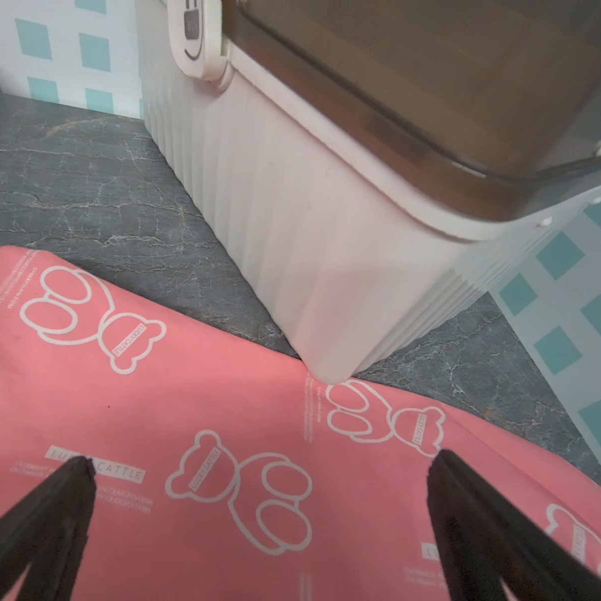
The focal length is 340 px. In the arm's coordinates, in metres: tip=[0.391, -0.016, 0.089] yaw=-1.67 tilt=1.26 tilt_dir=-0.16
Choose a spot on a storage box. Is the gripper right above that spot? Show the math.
Storage box: pixel (327, 207)
Going straight down, the gripper lands at: (226, 541)
Offset right in the image: about 0.026 m
Offset up in the image: about 0.104 m
Image right, in the arm's axes = (cos(yaw), sin(yaw)) = (cos(-1.67), sin(-1.67)) = (-0.099, -0.995)
Image up, in the arm's axes = (-sin(yaw), cos(yaw)) = (0.995, -0.099)
Move = offset right * image right + offset up * image up = 0.026 * (-0.099, -0.995) + 0.104 * (0.995, -0.099) = (0.101, -0.036) m
Goal = tip + move = (0.391, -0.016) + (0.101, -0.036) = (0.492, -0.052) m
Distance to move = sqrt(0.101^2 + (-0.036)^2) = 0.107 m
Lined up (within 0.02 m)? 0.107 >= 0.02, so no
